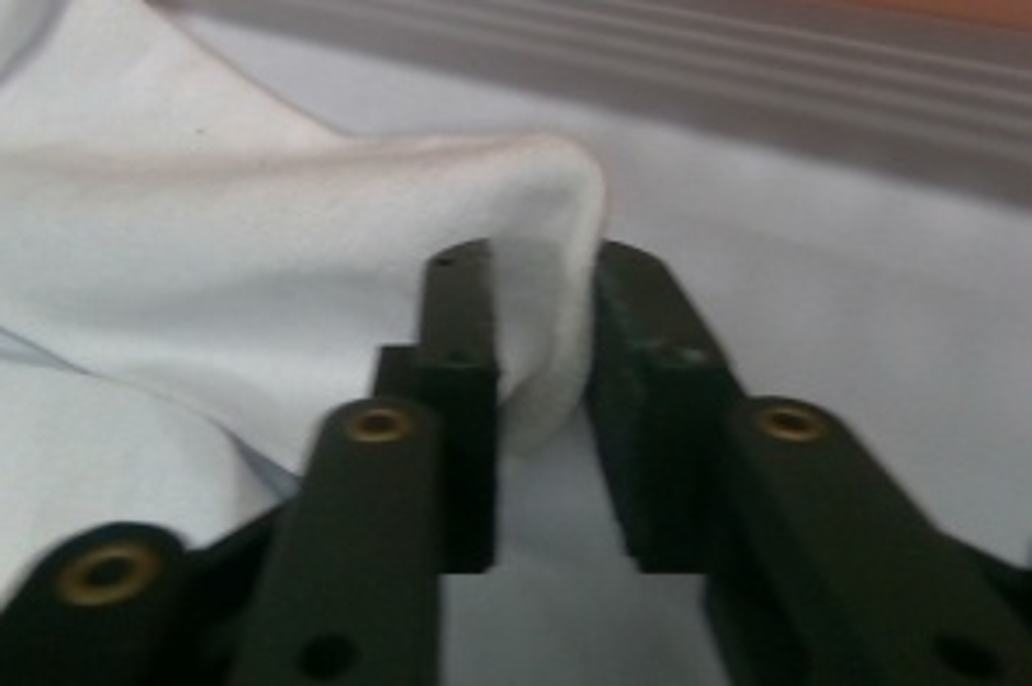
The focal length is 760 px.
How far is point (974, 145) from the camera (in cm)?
11.7
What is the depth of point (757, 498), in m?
0.063
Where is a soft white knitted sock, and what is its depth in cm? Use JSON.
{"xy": [194, 239], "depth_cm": 12.7}
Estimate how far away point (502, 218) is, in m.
0.104
